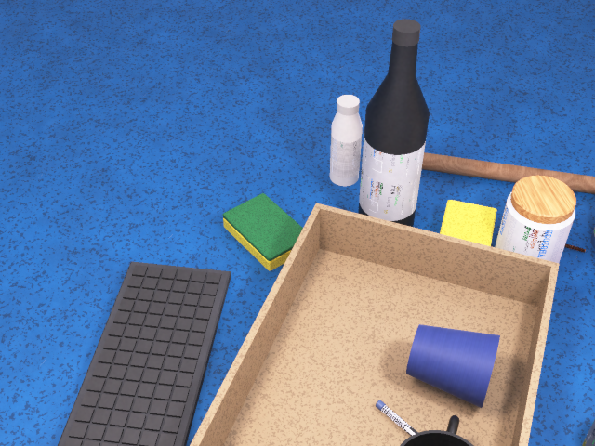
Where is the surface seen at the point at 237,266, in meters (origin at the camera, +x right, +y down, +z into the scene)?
(-0.078, 0.056, 0.995)

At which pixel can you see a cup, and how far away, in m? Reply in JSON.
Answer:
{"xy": [454, 360], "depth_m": 0.802}

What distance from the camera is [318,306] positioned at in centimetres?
94.3

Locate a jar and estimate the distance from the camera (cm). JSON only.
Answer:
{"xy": [537, 218], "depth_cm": 89.0}

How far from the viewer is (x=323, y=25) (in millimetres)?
1431

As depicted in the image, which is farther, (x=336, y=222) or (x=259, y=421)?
(x=336, y=222)

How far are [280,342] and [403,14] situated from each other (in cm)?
80.5

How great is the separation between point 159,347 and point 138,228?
0.22 metres

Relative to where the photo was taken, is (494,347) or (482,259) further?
(482,259)

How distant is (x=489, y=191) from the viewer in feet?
3.60

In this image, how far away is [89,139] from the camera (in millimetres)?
1185

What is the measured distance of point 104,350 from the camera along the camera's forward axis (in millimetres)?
878

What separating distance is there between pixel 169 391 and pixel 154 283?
0.16 m

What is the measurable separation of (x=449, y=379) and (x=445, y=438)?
3.27 inches

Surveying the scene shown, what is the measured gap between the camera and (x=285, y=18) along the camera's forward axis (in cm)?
145.1

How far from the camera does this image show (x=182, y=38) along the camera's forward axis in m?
1.40

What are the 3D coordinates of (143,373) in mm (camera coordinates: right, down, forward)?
(-172, 168, 860)

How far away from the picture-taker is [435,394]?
33.55 inches
